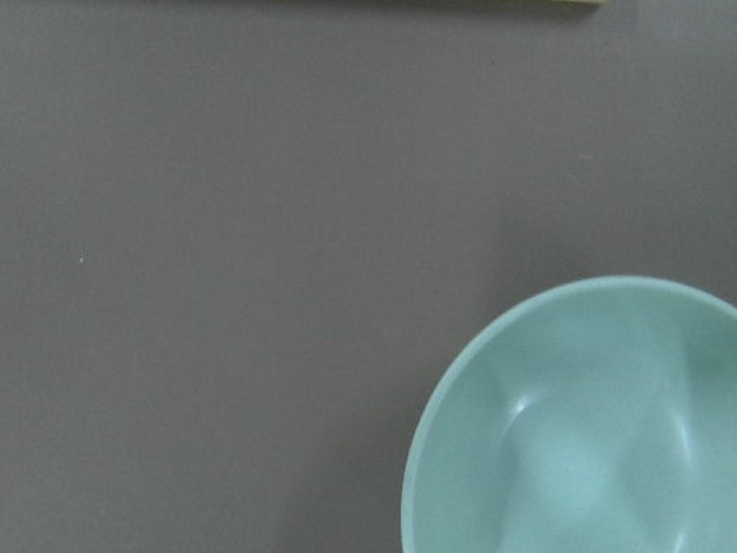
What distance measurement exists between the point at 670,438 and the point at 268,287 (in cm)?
15.2

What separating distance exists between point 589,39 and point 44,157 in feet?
0.656

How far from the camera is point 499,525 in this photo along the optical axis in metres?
0.224

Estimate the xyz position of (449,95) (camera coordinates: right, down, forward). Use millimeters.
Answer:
(29, -66, 238)

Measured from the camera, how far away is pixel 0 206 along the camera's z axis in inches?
8.89

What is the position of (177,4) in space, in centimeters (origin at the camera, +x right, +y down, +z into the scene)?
(-6.8, -9.6, 23.4)

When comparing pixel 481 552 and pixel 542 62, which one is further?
pixel 542 62

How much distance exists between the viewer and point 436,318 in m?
0.232

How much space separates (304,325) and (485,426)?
0.072 metres

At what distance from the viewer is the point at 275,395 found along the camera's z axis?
227 mm

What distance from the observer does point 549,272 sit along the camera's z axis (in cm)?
23.6

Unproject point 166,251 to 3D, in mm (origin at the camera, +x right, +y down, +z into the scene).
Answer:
(-70, -9, 228)

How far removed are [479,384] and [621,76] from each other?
0.418 feet

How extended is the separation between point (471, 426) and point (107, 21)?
0.623 ft

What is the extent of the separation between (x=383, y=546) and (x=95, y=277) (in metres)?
0.136

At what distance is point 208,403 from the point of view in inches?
8.89

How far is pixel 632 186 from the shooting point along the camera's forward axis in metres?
0.239

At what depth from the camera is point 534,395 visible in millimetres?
228

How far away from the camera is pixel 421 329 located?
0.232 meters
